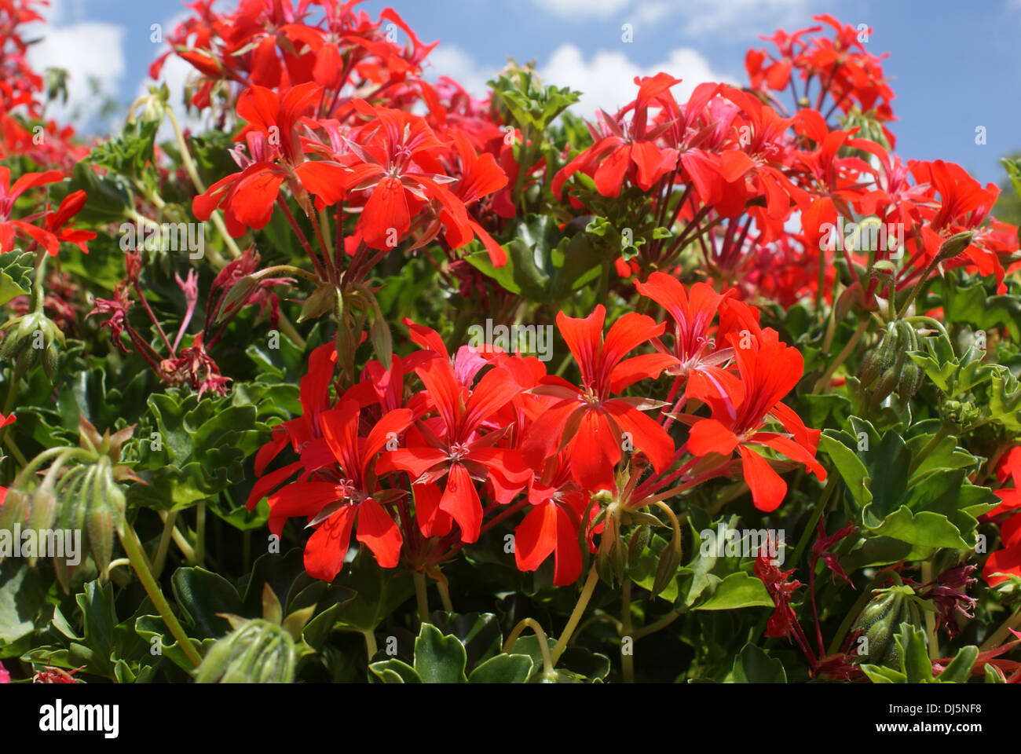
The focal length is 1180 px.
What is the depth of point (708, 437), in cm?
25.2
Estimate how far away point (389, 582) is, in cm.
30.1
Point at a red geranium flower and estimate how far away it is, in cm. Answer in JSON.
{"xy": [595, 403], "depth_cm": 26.6}
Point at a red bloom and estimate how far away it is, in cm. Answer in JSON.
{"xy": [459, 451], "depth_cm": 27.3}
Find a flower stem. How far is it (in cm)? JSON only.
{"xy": [156, 593], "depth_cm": 26.5}
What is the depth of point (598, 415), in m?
0.263
